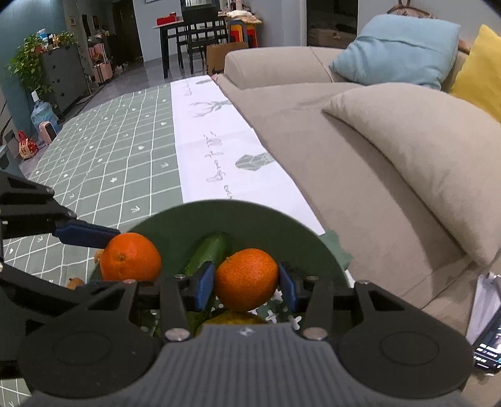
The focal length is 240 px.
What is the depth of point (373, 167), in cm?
33.9
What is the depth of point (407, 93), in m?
0.349
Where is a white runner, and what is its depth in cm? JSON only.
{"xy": [204, 150], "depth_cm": 40.6}
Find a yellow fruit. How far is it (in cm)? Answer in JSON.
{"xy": [232, 318], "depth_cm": 14.6}
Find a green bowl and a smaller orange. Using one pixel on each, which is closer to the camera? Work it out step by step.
Green bowl: at (282, 224), depth ≈ 18.6 cm
Smaller orange: at (246, 279), depth ≈ 12.8 cm
Compare the depths: 12.8 < 18.6
Closer: smaller orange
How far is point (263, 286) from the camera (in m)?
0.128
